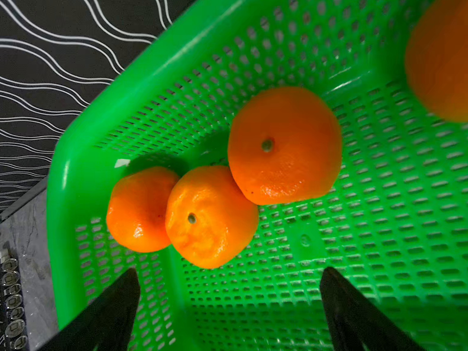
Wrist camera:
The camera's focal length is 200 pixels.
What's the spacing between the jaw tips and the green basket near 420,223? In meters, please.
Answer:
0.122
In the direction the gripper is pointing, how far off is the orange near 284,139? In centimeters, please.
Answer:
4.7
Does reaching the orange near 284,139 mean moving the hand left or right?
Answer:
right
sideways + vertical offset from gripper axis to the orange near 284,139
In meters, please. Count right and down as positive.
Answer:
0.028, -0.049
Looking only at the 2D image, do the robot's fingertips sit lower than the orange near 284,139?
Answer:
yes
